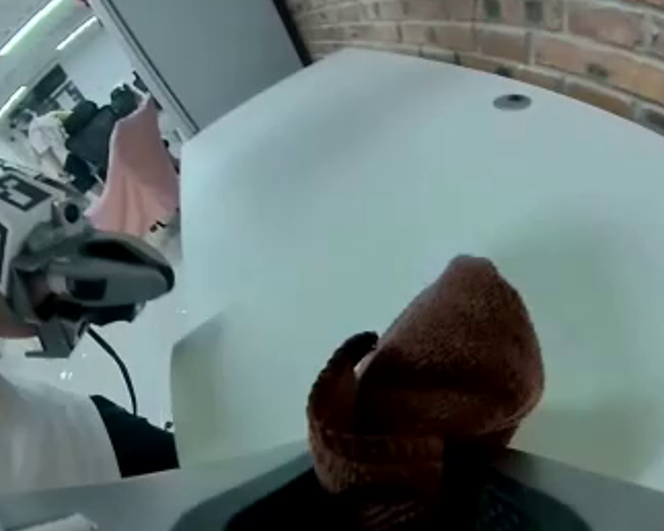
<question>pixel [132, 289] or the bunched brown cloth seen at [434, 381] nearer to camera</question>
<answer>The bunched brown cloth seen at [434, 381].</answer>
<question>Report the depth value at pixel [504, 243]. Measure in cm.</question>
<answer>24.8 cm.</answer>
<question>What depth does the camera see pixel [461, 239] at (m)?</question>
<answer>0.273 m.</answer>
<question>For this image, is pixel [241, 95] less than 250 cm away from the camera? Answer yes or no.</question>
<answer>Yes.</answer>
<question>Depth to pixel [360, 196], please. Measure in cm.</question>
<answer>37.4 cm.</answer>
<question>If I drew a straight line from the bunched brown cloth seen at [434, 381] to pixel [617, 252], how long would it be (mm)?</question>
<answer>246 mm.</answer>
